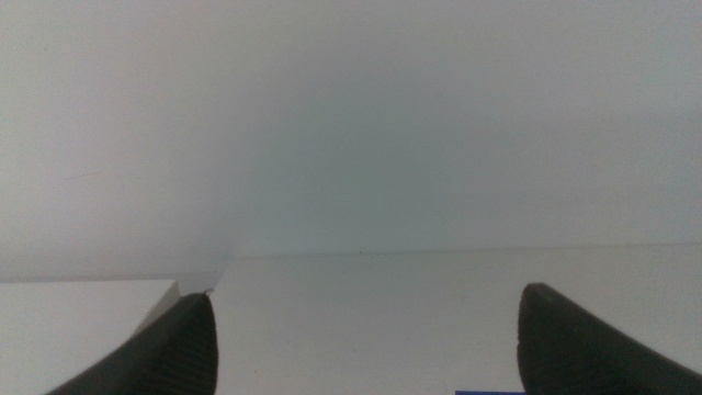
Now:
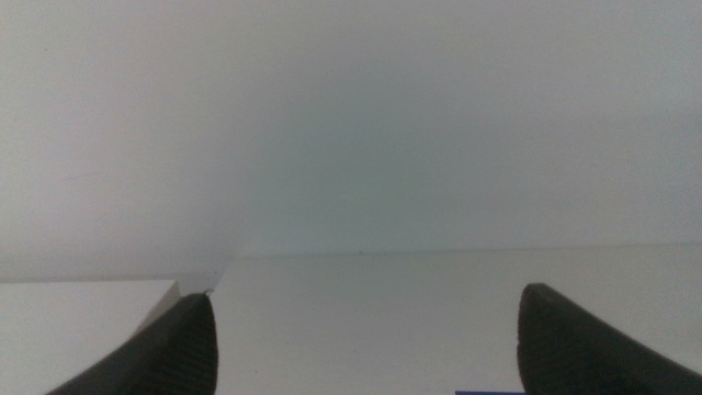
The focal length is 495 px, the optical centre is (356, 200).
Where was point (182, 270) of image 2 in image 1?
[182, 270]
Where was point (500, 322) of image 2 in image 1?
[501, 321]
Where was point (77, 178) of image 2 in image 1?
[77, 177]
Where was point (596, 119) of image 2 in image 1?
[596, 118]
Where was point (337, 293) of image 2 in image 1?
[337, 293]
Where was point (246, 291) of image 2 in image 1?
[246, 290]
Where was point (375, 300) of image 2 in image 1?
[376, 299]
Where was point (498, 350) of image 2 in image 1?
[499, 350]
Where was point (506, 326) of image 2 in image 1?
[506, 325]
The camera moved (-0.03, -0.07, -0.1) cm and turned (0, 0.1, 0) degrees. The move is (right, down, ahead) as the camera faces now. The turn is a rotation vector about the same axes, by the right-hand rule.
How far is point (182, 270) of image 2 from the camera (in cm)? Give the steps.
In image 1: (182, 270)
Lens distortion: small
Corrected for the turn = (182, 270) rotated by (0, -0.1, 0) degrees = (181, 270)
Shift in x = 181 - 182 = -1 px, too small to triangulate
Depth ≈ 68.2 cm
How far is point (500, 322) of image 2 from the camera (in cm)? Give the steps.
In image 1: (501, 321)
Lens distortion: small
Corrected for the turn = (501, 321) rotated by (0, -0.1, 0) degrees = (500, 321)
Shift in y = 321 - 322 = -1 px, too small to triangulate
Depth ≈ 49.9 cm
